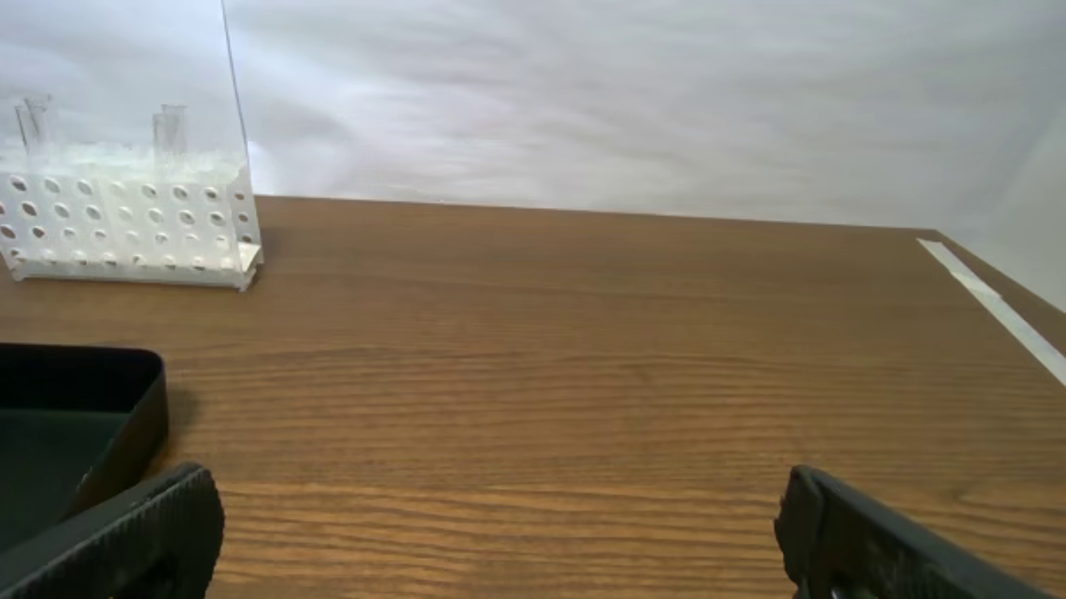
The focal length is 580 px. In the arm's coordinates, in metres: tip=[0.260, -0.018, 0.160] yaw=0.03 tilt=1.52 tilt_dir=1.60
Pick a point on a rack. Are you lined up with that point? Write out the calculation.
Rack: pixel (117, 216)
Going straight down, the gripper lands: below the picture
Offset right in the picture ≈ -0.281 m
Offset up in the picture ≈ 0.328 m
Picture right, in the arm's axes = (cos(yaw), sin(yaw)) = (cos(0.03), sin(0.03)) = (1.000, 0.030)
Picture up, in the arm's axes = (-sin(yaw), cos(yaw)) = (-0.030, 1.000)
Move = offset right × picture right + offset up × picture up = -0.281 × (1.000, 0.030) + 0.328 × (-0.030, 1.000) = (-0.291, 0.320) m
Goal = tip + move = (0.260, -0.018) + (-0.291, 0.320) = (-0.031, 0.302) m
Length of the move = √((-0.291)² + 0.320²) = 0.433 m
Lined up (within 0.02 m)? 0.433 ≥ 0.02, so no
